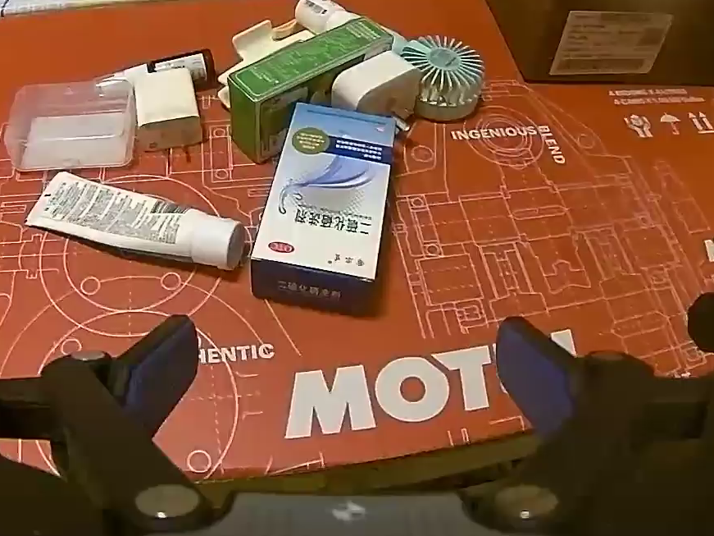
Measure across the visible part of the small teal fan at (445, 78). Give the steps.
Actual size ≈ 6.5 cm
Endpoints: (430, 36), (460, 119)
Size in the image = √((460 − 430)² + (119 − 36)²) = 88 px
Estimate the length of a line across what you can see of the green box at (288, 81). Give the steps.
Actual size ≈ 12.0 cm
Endpoints: (231, 136), (358, 16)
Size in the image = √((358 − 231)² + (136 − 16)²) = 175 px
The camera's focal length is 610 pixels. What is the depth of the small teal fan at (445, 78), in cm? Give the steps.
Distance = focal length × actual size / size in the image = 610 × 6.5 / 88 = 45.1 cm
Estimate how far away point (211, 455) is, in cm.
27.1
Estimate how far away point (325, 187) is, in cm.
33.4
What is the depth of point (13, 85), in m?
0.421
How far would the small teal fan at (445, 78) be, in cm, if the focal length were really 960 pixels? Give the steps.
Distance = focal length × actual size / size in the image = 960 × 6.5 / 88 = 70.9 cm
